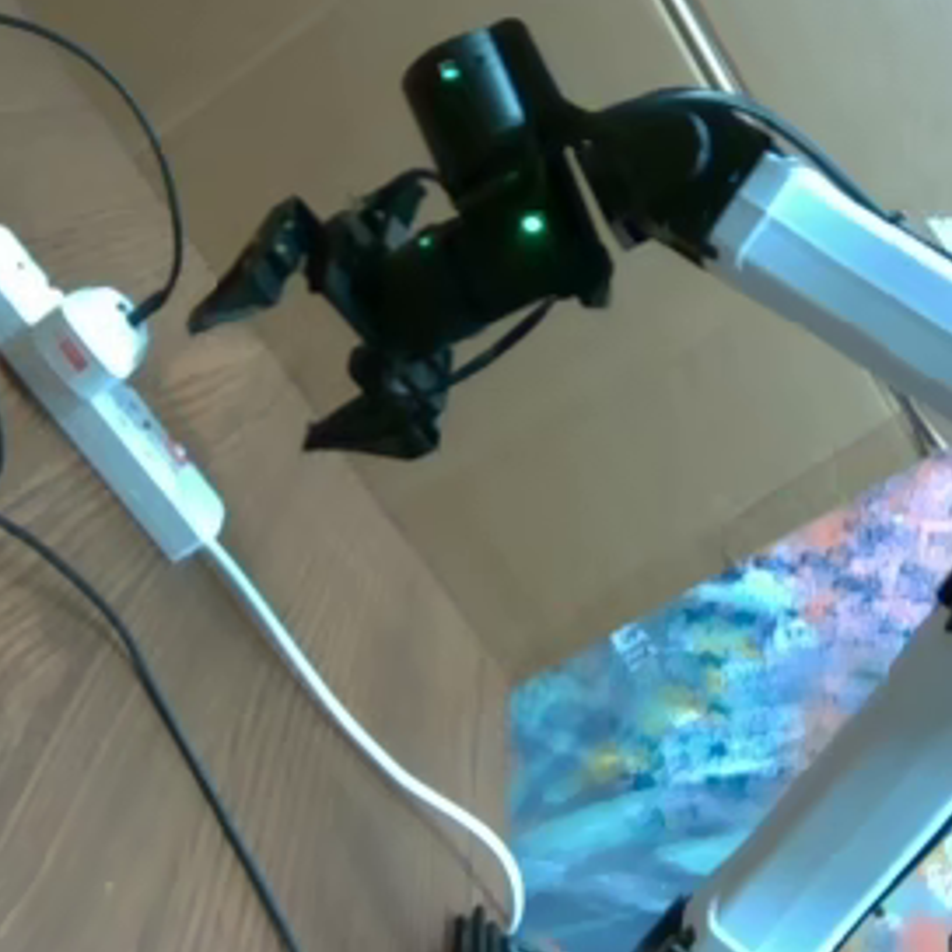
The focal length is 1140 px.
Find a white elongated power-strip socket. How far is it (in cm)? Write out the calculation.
Location: (64, 334)
Edge pixels: (54, 415), (143, 341)
Size in pixels = √((143 − 54)² + (415 − 341)²) = 116 px
Real size ≈ 6.1 cm
Depth = focal length × real size ÷ size in pixels = 1140 × 6.1 ÷ 116 = 59.9 cm
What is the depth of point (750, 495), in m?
1.024
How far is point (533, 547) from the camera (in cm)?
105.4
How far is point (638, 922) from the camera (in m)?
1.222
